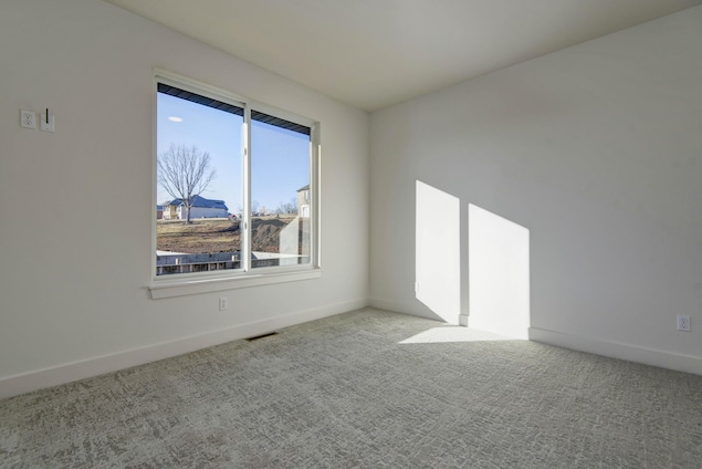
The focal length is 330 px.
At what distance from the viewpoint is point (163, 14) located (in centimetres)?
258

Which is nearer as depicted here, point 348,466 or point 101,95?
point 348,466

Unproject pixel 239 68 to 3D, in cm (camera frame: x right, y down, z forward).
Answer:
(-111, -165, 323)

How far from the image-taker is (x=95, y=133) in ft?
7.86

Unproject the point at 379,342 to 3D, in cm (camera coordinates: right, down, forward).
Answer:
(27, 103, 313)

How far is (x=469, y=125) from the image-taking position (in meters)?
3.65

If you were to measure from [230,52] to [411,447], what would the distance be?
349cm

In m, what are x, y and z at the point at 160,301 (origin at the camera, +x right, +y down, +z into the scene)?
(-1.59, 0.56, 2.71)

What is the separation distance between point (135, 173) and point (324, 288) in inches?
92.4

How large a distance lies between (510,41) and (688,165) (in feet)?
5.58

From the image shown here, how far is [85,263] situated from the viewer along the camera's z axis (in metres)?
2.35

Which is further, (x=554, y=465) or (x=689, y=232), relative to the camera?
(x=689, y=232)

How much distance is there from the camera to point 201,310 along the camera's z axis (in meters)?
2.96

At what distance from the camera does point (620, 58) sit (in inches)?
108

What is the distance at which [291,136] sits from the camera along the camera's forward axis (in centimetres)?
390

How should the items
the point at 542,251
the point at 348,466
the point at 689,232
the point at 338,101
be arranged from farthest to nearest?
1. the point at 338,101
2. the point at 542,251
3. the point at 689,232
4. the point at 348,466

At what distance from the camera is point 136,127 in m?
2.60

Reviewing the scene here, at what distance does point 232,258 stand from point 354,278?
174 centimetres

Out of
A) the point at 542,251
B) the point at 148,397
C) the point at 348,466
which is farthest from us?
the point at 542,251

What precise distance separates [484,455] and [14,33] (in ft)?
12.0

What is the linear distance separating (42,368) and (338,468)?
7.01ft

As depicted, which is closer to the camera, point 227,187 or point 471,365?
point 471,365

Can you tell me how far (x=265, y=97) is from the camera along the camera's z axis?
3460 mm
